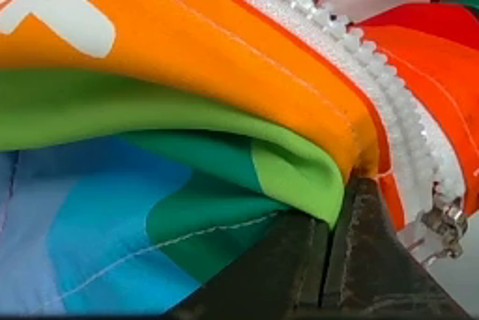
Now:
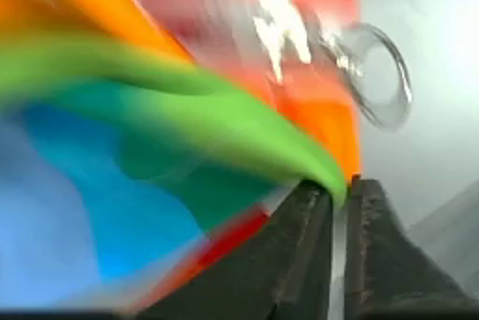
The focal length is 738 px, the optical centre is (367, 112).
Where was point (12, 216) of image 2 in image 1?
out of view
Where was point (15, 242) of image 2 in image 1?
out of view
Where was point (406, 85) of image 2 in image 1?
out of view
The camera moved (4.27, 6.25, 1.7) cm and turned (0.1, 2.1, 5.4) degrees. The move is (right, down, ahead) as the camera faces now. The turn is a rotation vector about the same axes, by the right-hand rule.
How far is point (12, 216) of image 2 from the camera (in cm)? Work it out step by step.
In image 1: out of view, so can't triangulate
Estimated depth ≈ 23.7 cm
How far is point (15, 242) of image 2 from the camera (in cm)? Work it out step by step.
In image 1: out of view, so can't triangulate
Estimated depth ≈ 23.8 cm
